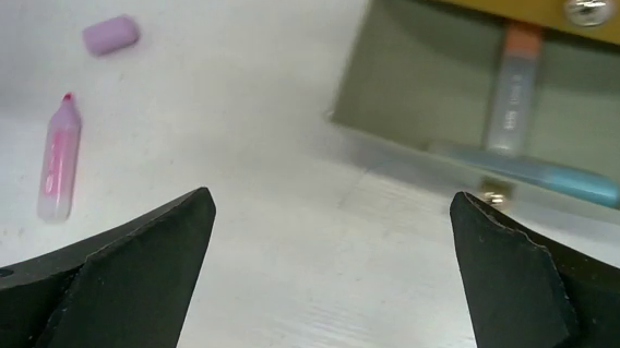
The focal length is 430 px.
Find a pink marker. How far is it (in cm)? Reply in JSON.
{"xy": [66, 123], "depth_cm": 34.8}
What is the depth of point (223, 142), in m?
0.344
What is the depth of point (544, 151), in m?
0.295
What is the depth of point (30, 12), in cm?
38.1
